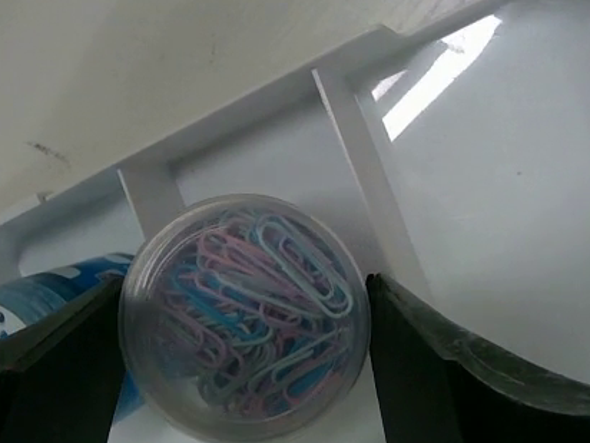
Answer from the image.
If a marble started at the white tray at (523, 210) and rolled straight toward the right edge of the photo, would it cross the photo's centre line?
No
If the robot kept only the left half of the image, would the part of the white tray at (523, 210) still be visible?
No
